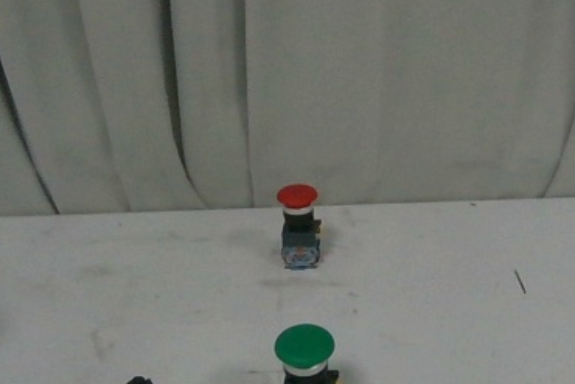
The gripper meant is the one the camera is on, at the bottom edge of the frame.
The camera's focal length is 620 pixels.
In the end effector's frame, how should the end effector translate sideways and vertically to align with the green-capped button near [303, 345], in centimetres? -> It's 2.8cm to the left and 18.4cm down.
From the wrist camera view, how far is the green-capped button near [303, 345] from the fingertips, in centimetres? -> About 29.6cm from the green-capped button near [303, 345].
